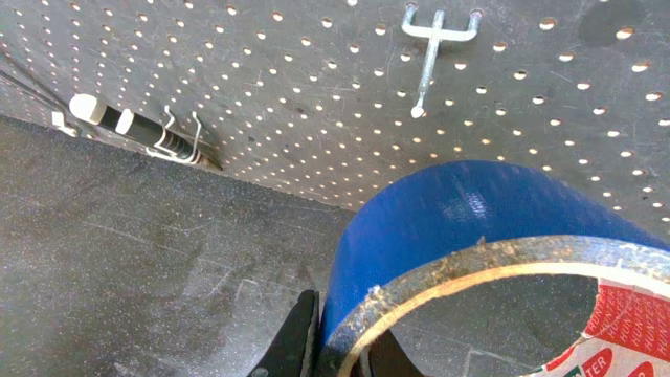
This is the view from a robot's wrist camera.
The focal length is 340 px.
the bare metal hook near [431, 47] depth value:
6 in
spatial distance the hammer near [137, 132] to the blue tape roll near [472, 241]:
9 in
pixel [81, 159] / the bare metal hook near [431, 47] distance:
18 in
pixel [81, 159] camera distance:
17 in
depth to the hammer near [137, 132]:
9 in
